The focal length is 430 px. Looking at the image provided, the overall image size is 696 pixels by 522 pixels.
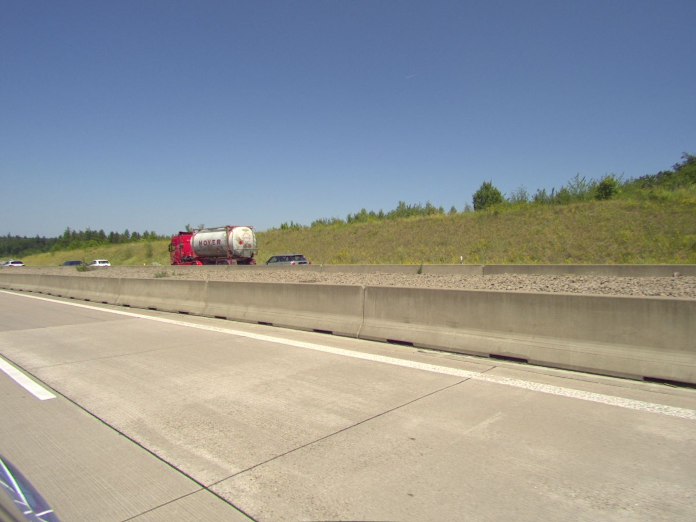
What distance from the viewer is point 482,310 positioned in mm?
6848

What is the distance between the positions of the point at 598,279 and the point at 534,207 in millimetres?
30679

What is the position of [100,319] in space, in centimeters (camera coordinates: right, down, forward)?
(-668, 154, 1178)

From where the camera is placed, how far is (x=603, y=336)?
574 cm

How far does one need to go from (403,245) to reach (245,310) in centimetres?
2976

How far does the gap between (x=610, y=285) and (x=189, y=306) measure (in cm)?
1086

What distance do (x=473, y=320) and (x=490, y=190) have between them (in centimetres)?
3852

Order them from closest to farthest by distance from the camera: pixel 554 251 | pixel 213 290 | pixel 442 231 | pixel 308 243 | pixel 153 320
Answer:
pixel 153 320 < pixel 213 290 < pixel 554 251 < pixel 442 231 < pixel 308 243

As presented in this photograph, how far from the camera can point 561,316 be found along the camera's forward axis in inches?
242

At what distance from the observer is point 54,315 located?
1296 cm

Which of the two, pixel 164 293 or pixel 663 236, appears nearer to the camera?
pixel 164 293

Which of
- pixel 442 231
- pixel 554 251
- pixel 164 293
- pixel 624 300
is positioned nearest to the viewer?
pixel 624 300

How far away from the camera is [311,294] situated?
9.64 m

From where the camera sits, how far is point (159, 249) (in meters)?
78.1

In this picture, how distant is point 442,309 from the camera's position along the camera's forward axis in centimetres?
740

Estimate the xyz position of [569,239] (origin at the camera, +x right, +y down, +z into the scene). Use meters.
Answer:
(15.47, -1.48, 30.16)

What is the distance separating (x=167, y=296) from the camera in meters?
14.1

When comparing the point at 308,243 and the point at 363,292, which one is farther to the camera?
the point at 308,243

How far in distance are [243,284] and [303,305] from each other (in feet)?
7.89

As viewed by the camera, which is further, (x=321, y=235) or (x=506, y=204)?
(x=321, y=235)

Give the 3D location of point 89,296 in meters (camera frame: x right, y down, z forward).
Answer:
(-10.84, 1.42, 18.35)

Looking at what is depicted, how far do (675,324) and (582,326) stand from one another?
1.03 meters

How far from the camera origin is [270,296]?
10589 millimetres
